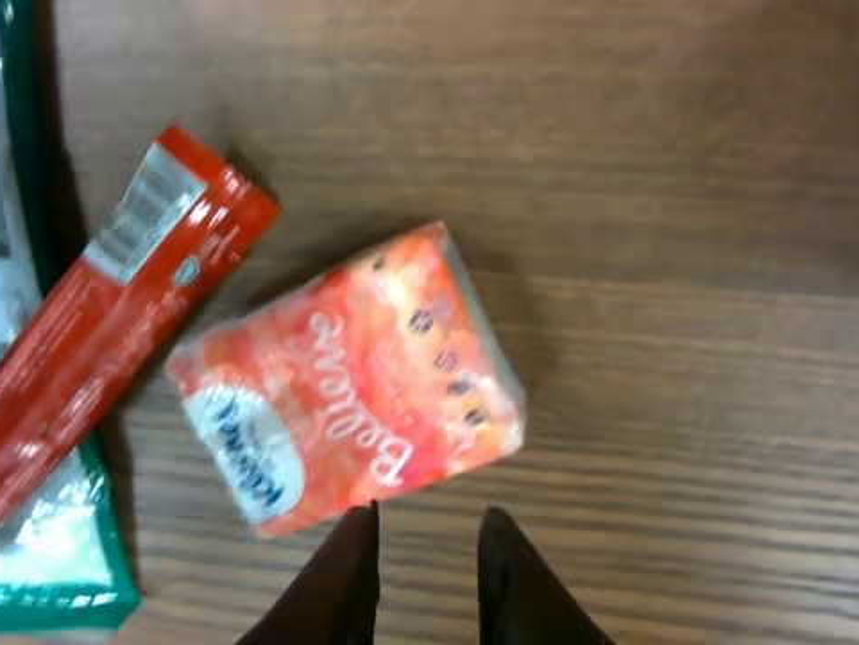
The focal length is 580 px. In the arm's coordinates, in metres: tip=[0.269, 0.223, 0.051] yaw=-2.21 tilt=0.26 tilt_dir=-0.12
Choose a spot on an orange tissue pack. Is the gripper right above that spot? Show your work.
Orange tissue pack: pixel (353, 378)
Going straight down, the gripper lands at: (446, 456)
Error right in the image ≈ -0.021 m
Error up in the image ≈ 0.016 m
Image right, in the arm's axes = (cos(yaw), sin(yaw)) = (cos(-2.21), sin(-2.21)) = (-0.597, -0.803)
Image up, in the arm's axes = (-sin(yaw), cos(yaw)) = (0.803, -0.597)
Move = error right × image right + error up × image up = -0.021 × (-0.597, -0.803) + 0.016 × (0.803, -0.597) = (0.025, 0.007) m
Target = tip + move = (0.269, 0.223) + (0.025, 0.007) = (0.294, 0.230) m
Length of the move = √(0.025² + 0.007²) = 0.026 m
Lined up (within 0.02 m)? 0.026 ≥ 0.02, so no
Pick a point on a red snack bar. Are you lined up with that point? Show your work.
Red snack bar: pixel (95, 341)
Going straight down, the gripper lands at: (446, 456)
Error right in the image ≈ -0.093 m
Error up in the image ≈ 0.018 m
Image right, in the arm's axes = (cos(yaw), sin(yaw)) = (cos(-2.21), sin(-2.21)) = (-0.597, -0.803)
Image up, in the arm's axes = (-sin(yaw), cos(yaw)) = (0.803, -0.597)
Move = error right × image right + error up × image up = -0.093 × (-0.597, -0.803) + 0.018 × (0.803, -0.597) = (0.070, 0.064) m
Target = tip + move = (0.269, 0.223) + (0.070, 0.064) = (0.339, 0.287) m
Length of the move = √(0.070² + 0.064²) = 0.095 m
Lined up (within 0.02 m)? 0.095 ≥ 0.02, so no
